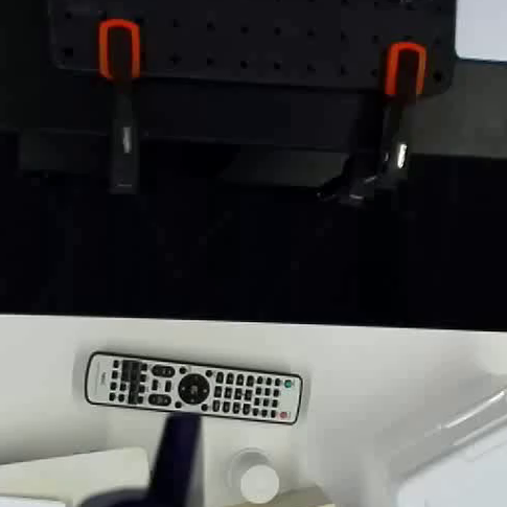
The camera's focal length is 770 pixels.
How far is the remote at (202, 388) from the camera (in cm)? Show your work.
Real size ≈ 20.8 cm
Edge pixels: (85, 376), (301, 399)
Size in pixels = √((301 − 85)² + (399 − 376)²) = 217 px
Distance from the camera = focal length × real size / size in pixels = 770 × 20.8 / 217 = 73.8 cm
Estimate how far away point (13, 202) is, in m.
1.394
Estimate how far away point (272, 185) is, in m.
1.486
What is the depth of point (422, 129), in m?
0.647
